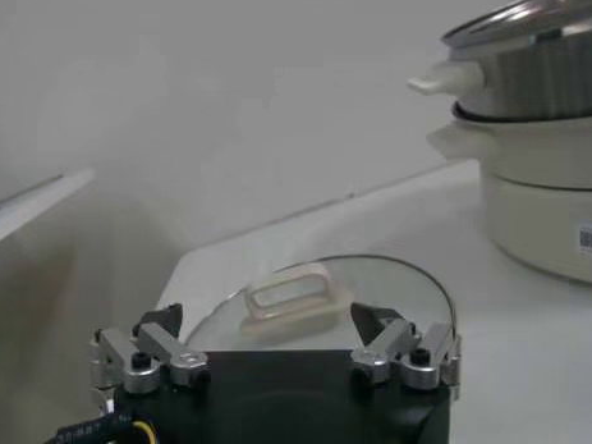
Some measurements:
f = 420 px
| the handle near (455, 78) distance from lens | 34.7 cm. |
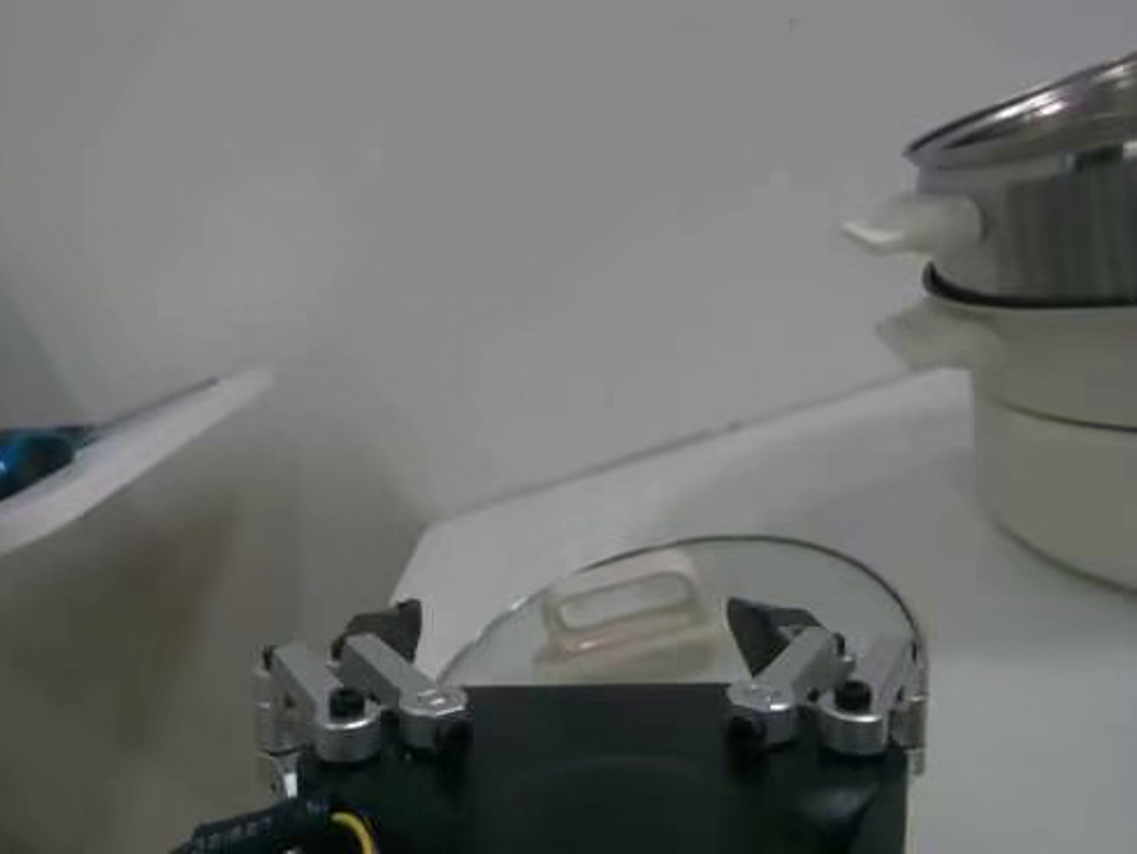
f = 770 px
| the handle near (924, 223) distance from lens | 35.3 cm. |
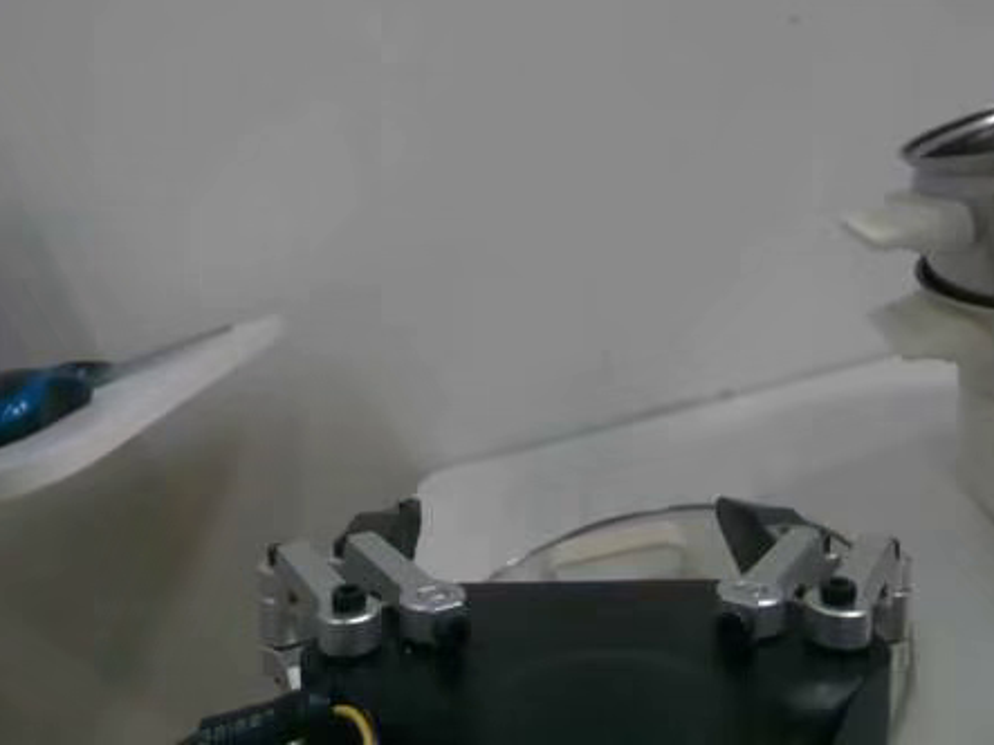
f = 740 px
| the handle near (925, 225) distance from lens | 35.9 cm. |
